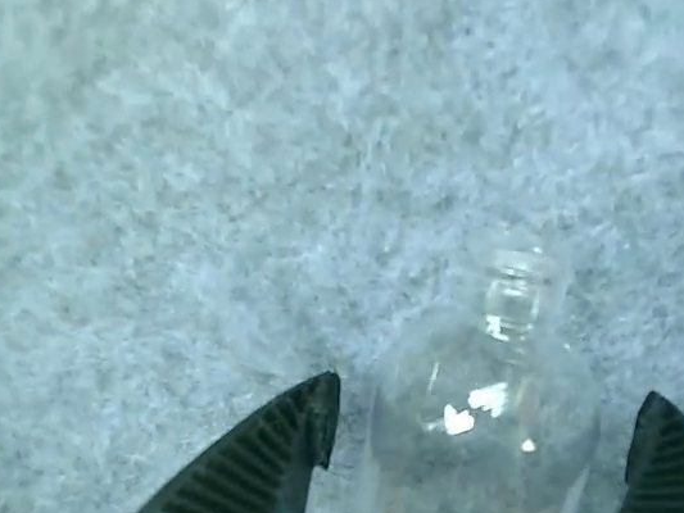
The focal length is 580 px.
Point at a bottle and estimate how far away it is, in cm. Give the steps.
Location: (481, 443)
Endpoints: (373, 398), (598, 430)
Size in pixels = sqrt((598 - 373)^2 + (430 - 398)^2) = 227 px
Actual size ≈ 5.1 cm
Depth = focal length * actual size / size in pixels = 580 * 5.1 / 227 = 13.0 cm
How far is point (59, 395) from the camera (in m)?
0.134
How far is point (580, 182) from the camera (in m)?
0.114
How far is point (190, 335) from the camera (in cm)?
12.7
